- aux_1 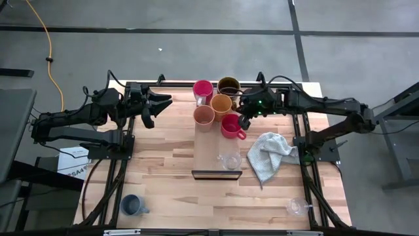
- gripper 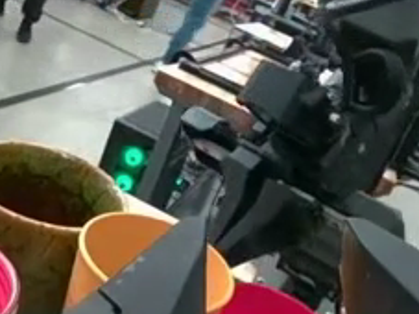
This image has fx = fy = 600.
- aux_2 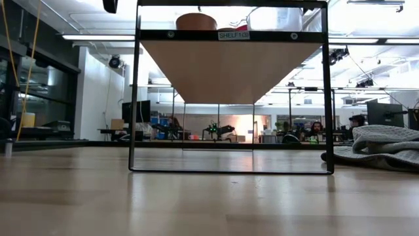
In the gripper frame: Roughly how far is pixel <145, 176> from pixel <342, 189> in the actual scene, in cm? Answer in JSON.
{"estimate_cm": 180.0}

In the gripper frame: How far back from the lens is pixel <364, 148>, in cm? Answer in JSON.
{"estimate_cm": 39.9}

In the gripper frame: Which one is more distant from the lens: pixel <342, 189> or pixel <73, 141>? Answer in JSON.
{"estimate": "pixel <73, 141>"}

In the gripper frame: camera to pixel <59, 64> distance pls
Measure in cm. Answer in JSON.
{"estimate_cm": 421.5}

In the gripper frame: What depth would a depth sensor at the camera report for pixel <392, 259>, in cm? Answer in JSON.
{"estimate_cm": 8.6}

